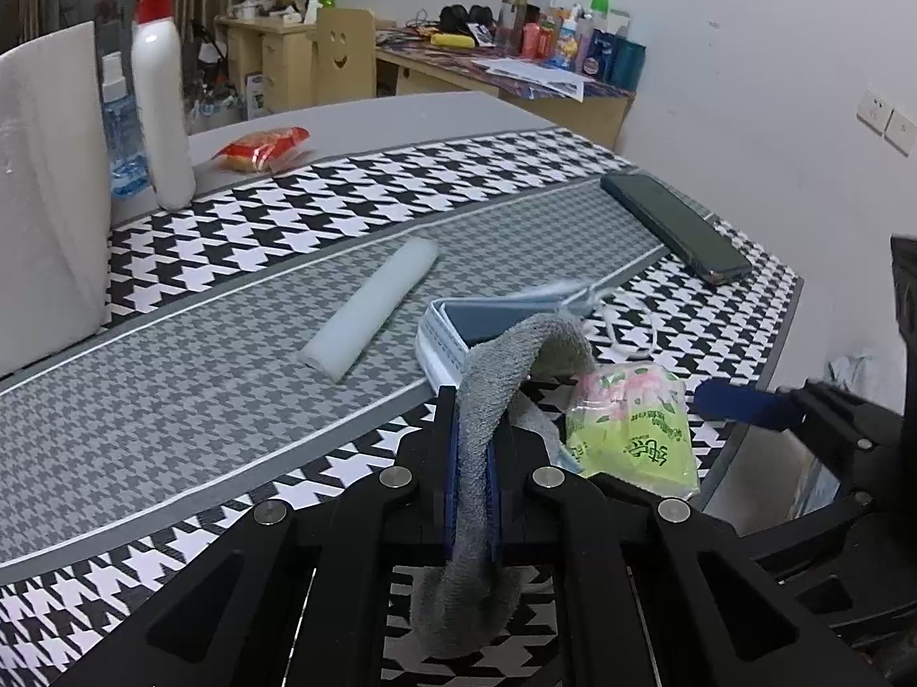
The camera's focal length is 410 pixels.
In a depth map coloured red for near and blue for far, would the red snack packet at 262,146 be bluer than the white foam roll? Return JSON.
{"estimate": "yes"}

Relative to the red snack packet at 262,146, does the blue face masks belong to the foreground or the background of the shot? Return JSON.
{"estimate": "the foreground"}

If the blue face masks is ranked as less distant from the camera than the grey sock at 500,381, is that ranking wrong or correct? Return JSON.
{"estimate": "wrong"}

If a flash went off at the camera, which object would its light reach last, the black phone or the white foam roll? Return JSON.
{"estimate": "the black phone"}

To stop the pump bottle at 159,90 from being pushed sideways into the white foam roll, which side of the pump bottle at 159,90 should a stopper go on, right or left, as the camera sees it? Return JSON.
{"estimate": "right"}

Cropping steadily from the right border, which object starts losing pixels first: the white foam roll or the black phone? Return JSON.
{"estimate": "the black phone"}

